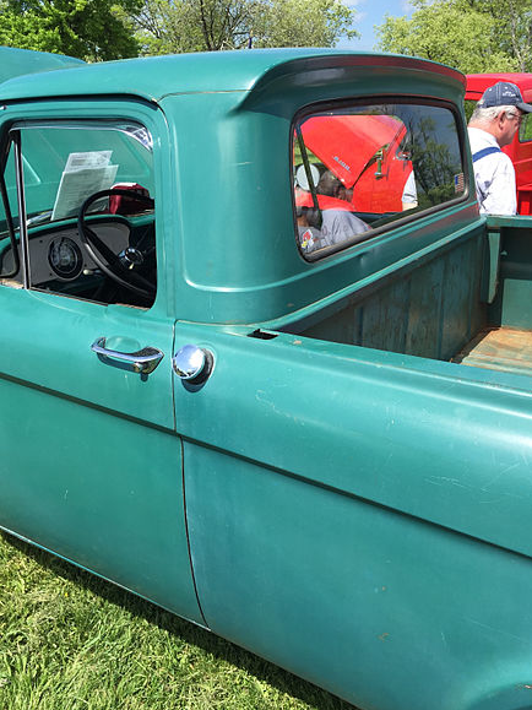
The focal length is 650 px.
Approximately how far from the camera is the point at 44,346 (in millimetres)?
1767

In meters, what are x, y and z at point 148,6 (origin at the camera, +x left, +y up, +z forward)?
(6.58, 19.57, 36.41)

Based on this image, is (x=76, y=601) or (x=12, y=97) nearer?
(x=12, y=97)

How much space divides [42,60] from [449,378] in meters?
3.85

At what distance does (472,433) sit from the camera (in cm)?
116

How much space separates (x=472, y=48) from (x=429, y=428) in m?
30.4

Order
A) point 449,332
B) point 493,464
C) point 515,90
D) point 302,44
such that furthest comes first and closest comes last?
1. point 302,44
2. point 515,90
3. point 449,332
4. point 493,464

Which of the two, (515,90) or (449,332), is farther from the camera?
(515,90)

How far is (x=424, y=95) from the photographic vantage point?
2517mm

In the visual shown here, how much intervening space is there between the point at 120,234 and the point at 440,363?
172 cm

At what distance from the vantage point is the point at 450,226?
2787mm

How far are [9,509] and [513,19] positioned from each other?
37129 mm

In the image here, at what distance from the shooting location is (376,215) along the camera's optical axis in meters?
2.41

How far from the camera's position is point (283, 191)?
1617 mm

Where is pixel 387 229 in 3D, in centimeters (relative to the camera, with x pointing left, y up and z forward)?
(-43, 44, 230)

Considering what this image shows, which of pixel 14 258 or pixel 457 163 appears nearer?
pixel 14 258

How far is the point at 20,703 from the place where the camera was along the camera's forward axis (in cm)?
199

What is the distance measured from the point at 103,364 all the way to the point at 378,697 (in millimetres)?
1003

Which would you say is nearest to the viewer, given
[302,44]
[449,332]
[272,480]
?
[272,480]

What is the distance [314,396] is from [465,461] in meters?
0.32

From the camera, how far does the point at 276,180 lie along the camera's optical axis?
1.59 metres

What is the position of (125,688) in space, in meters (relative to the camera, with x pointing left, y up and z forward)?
(0.44, -1.05, 2.05)

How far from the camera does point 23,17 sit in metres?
17.3
